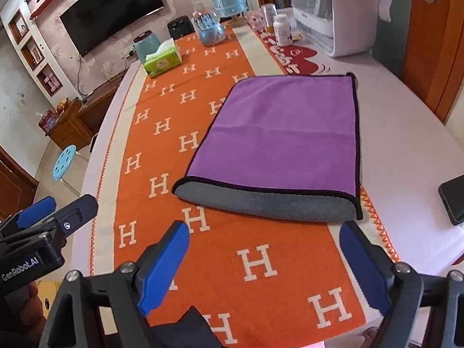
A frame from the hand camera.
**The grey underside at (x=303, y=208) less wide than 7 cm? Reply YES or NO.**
YES

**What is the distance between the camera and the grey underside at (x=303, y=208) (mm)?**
285

